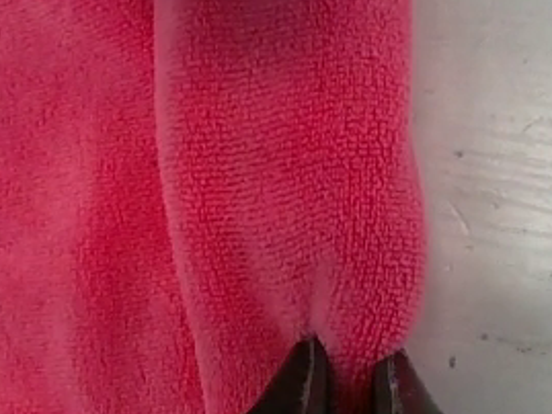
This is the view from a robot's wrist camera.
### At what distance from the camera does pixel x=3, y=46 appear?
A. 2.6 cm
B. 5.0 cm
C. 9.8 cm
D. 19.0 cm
D

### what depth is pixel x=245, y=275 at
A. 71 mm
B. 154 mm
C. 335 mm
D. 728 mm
B

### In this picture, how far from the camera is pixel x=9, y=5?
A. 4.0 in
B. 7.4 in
B

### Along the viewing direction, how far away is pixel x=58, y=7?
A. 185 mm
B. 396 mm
A

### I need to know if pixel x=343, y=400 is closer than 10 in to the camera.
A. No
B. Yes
B

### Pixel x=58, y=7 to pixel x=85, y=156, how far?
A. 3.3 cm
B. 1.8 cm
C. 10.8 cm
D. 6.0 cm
A

